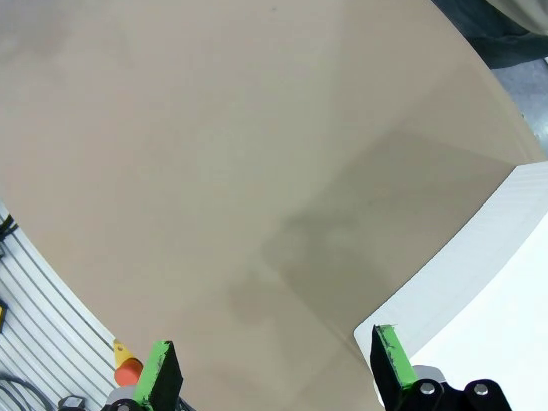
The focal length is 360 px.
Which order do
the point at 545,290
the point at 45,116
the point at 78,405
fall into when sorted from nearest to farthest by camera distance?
the point at 545,290
the point at 45,116
the point at 78,405

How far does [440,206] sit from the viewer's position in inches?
16.16

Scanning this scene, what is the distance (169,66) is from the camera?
0.391 meters

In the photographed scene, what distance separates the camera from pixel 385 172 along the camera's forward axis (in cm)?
40.6

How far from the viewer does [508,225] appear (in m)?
0.320

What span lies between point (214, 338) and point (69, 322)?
30.6cm

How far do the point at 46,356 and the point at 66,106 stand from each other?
17.58 inches

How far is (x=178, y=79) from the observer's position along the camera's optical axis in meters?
0.392

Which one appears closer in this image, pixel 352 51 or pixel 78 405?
pixel 352 51

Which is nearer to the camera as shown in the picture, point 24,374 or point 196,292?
point 196,292

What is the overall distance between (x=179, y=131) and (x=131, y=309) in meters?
0.217

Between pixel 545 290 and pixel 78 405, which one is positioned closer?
pixel 545 290

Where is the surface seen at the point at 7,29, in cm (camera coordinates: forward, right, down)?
(37.7, -38.2, -25.8)

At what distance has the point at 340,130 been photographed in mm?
402

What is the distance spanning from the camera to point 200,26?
0.390 meters

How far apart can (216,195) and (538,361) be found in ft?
1.519

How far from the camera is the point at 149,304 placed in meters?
0.402

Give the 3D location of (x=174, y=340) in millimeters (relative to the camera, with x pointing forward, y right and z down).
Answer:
(405, -120, 161)

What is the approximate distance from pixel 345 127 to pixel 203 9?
222 mm

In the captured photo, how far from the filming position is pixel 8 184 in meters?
0.388

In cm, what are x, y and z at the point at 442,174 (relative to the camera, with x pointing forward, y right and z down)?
(40.9, 20.4, -3.9)

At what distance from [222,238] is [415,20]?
1.187 feet

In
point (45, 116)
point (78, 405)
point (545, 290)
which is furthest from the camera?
point (78, 405)
